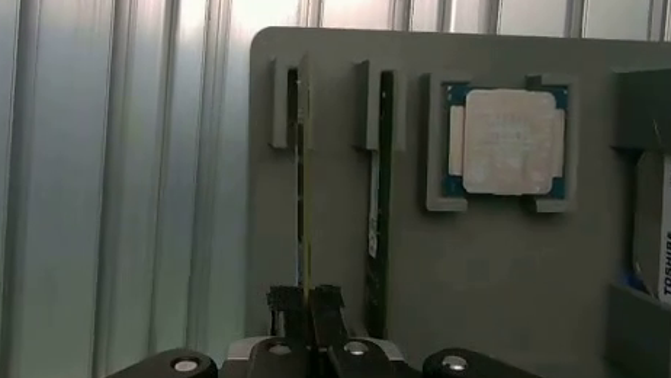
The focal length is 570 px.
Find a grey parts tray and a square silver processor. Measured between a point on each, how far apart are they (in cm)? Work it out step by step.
Grey parts tray: at (507, 279), depth: about 24.8 cm
Square silver processor: at (507, 133), depth: about 23.4 cm
Offset across the image: about 6.4 cm
Depth offset = 24.8 - 23.4 = 1.4 cm
Distance = sqrt(offset across the image^2 + depth offset^2) = sqrt(6.4^2 + 1.4^2) = 6.6 cm
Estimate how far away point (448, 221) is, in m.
0.245
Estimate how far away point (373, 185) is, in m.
0.236
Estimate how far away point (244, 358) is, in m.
0.107
